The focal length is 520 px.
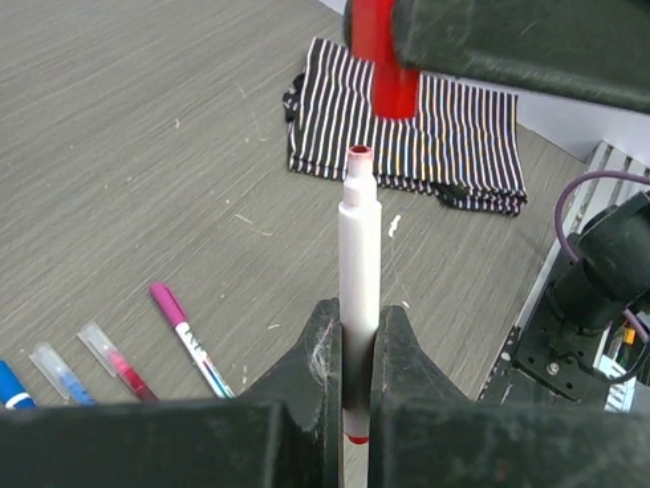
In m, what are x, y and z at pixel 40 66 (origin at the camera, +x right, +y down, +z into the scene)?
(-0.291, -0.182, 0.553)

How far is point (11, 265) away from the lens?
42.1 cm

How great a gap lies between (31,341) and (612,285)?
452mm

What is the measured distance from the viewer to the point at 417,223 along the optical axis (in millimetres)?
538

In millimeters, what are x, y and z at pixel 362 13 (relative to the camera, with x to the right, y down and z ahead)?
(7, -41, 94)

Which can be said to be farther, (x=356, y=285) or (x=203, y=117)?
(x=203, y=117)

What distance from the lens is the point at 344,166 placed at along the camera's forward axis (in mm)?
557

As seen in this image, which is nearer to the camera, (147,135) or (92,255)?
(92,255)

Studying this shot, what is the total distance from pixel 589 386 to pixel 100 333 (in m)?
0.418

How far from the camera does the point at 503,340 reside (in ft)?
1.560

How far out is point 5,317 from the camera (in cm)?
39.6

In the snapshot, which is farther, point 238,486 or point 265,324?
point 265,324

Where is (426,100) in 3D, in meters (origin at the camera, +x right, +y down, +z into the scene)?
(0.127, -0.179, 0.643)

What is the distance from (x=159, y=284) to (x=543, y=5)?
38.4 cm

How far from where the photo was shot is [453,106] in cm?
64.5

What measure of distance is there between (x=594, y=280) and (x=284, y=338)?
0.278 metres

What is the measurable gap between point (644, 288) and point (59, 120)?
544 millimetres

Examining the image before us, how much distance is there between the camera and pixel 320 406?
0.264 ft

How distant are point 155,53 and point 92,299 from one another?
0.319m

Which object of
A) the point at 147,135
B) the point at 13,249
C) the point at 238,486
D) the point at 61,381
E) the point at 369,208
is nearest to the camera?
the point at 238,486

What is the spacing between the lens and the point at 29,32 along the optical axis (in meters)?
0.580

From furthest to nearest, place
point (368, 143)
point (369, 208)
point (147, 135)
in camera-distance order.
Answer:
point (368, 143)
point (147, 135)
point (369, 208)

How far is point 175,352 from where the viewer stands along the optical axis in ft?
1.334
